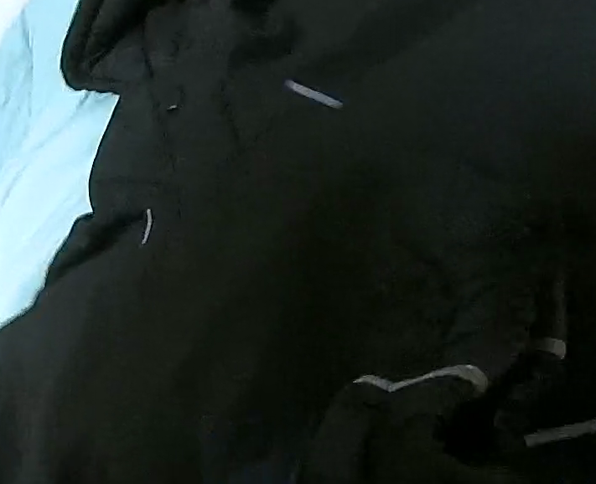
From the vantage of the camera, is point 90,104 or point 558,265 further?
point 90,104

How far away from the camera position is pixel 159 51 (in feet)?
1.048

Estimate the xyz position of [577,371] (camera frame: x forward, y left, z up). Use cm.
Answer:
(11.6, -7.2, -3.3)

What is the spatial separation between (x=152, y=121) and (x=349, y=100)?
14.4 cm

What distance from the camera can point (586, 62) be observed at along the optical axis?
135 millimetres

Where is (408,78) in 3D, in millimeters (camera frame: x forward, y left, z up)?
(180, -39, 61)

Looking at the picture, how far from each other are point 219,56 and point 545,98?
0.175 metres

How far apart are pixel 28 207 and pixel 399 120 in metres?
0.444

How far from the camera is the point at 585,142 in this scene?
131mm

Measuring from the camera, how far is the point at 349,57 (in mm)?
204

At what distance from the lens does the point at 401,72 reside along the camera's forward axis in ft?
0.601

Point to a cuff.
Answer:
(404, 434)

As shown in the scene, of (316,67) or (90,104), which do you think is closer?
(316,67)

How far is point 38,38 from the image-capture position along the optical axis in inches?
24.46

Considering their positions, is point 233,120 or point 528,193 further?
point 233,120

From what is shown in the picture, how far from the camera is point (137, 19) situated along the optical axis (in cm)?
36.0

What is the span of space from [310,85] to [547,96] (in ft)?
0.341

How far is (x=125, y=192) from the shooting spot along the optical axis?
301mm
